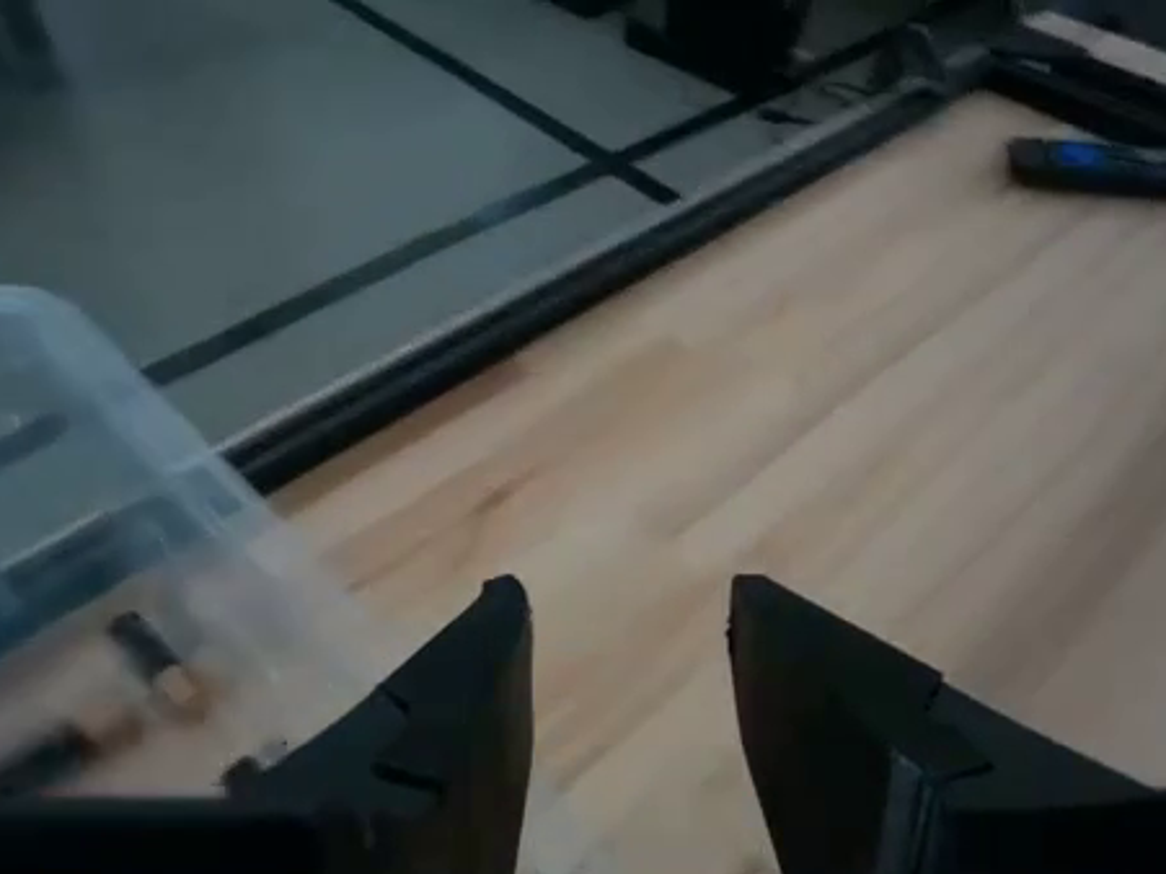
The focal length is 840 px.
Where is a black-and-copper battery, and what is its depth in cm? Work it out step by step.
Location: (177, 683)
Opposite edges: (114, 619), (204, 715)
Apparent size = √((204 − 114)² + (715 − 619)²) = 132 px
Real size ≈ 5.1 cm
Depth = focal length × real size ÷ apparent size = 840 × 5.1 ÷ 132 = 32.5 cm
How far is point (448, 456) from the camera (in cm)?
38.9
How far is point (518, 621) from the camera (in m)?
0.091
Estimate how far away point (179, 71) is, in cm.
234.5
